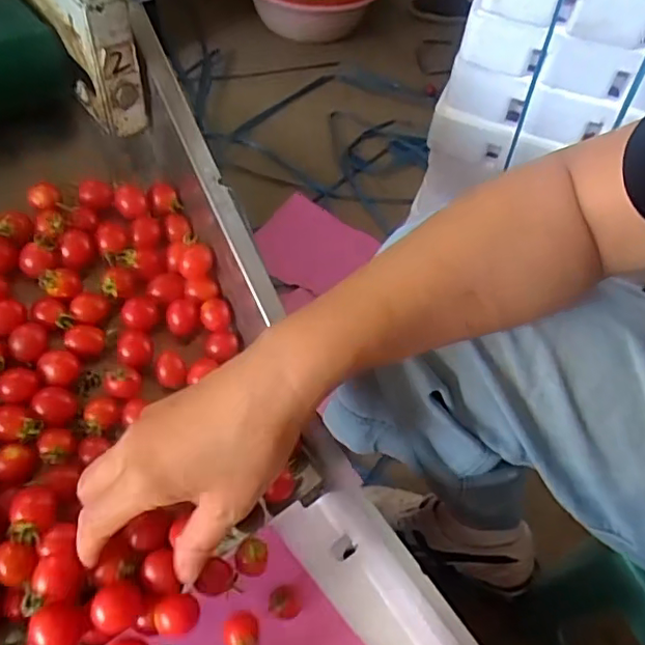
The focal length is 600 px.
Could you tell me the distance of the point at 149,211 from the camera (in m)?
0.471

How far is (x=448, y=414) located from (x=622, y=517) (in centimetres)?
15.9

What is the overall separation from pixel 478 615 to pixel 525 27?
0.635 metres

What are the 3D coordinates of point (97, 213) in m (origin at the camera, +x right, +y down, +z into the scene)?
(-0.171, -0.084, 0.462)

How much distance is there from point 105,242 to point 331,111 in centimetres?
93.9

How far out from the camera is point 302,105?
1.266m

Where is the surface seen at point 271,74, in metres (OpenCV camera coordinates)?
(-0.116, -0.563, 1.360)

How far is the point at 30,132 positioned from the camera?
48.0cm

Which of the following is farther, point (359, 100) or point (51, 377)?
point (359, 100)

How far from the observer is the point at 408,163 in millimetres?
1215

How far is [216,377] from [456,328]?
13.6 cm

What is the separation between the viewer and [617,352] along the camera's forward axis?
0.403 meters

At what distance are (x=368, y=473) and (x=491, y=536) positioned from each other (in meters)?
0.194

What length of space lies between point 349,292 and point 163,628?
0.691 feet

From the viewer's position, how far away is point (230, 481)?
0.981 ft

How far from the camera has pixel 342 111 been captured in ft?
4.240

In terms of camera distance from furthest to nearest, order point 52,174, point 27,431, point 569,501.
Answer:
point 52,174
point 569,501
point 27,431

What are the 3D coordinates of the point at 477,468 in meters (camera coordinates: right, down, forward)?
(0.121, 0.113, 0.466)

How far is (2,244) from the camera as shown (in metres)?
0.424

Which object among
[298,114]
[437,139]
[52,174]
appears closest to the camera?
[52,174]

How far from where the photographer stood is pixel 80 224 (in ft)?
1.465

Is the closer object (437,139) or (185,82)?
(437,139)

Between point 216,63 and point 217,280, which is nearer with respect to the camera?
point 217,280
